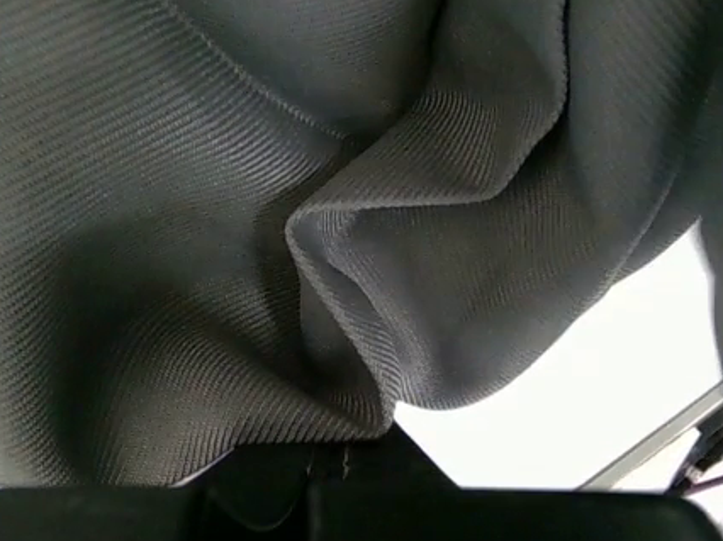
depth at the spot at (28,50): 0.08 m
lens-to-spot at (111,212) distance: 0.09 m
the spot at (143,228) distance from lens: 0.10 m
